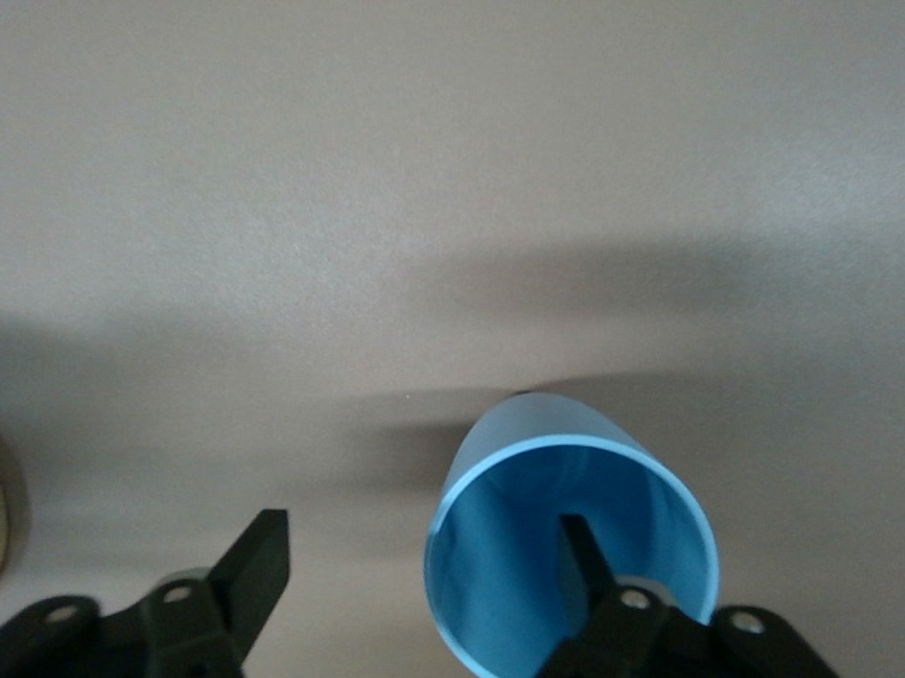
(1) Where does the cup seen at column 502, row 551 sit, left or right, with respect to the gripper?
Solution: In this image, the cup seen at column 502, row 551 sits on the gripper's right.
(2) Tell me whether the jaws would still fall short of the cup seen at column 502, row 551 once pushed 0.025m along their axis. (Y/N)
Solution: Y
